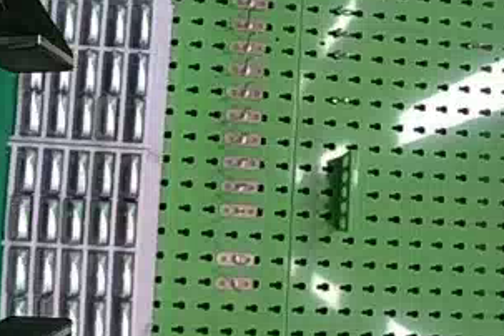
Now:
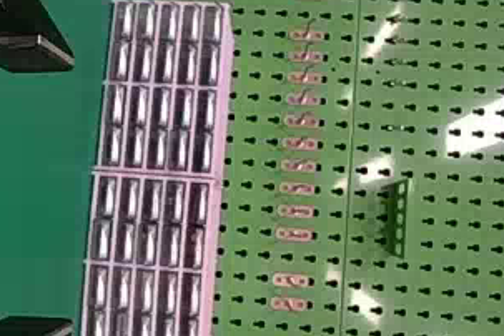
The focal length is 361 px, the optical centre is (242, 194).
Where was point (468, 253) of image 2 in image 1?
[411, 226]
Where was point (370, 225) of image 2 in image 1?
[315, 200]
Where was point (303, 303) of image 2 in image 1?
[249, 282]
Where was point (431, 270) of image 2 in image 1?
[376, 244]
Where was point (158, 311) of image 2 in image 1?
[87, 295]
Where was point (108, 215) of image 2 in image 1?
[29, 190]
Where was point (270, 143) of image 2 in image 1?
[213, 116]
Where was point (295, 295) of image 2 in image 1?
[240, 274]
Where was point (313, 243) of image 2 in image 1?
[258, 220]
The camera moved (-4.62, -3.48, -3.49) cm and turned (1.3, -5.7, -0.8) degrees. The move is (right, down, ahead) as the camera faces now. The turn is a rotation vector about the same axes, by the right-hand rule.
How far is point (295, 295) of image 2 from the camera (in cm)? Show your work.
Match in image 1: (240, 274)
Lens distortion: small
With the camera's turn undone = (240, 274) rotated by (-1.3, 5.7, 0.8) degrees = (275, 283)
Shift in x = 275 − 295 = -20 px
Pixels from centre = 275 − 242 = 33 px
Depth = (focal length × move right − pixels from centre × move ahead) ÷ shift = (361 × (-4.62) − 33 × (-3.49)) ÷ (-20) = (-1667.82 − (-115.17)) ÷ (-20) = -1552.65 ÷ (-20) = 77.6 cm
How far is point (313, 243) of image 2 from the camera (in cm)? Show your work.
Match in image 1: (258, 220)
Lens distortion: small
With the camera's turn undone = (258, 220) rotated by (-1.3, 5.7, 0.8) degrees = (294, 229)
Shift in x = 294 − 313 = -19 px
Pixels from centre = 294 − 242 = 52 px
Depth = (focal length × move right − pixels from centre × move ahead) ÷ shift = (361 × (-4.62) − 52 × (-3.49)) ÷ (-19) = (-1667.82 − (-181.48)) ÷ (-19) = -1486.34 ÷ (-19) = 78.2 cm
